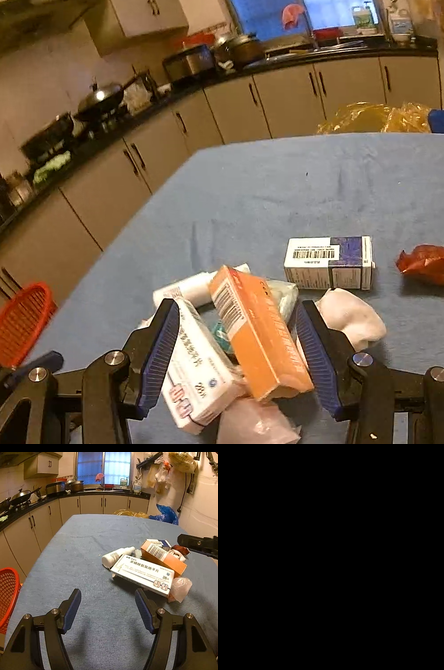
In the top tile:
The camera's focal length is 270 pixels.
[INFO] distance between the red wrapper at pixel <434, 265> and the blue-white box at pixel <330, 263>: 4 inches
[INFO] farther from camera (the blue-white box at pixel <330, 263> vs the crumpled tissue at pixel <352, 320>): The blue-white box
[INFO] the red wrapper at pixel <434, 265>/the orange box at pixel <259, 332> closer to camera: The orange box
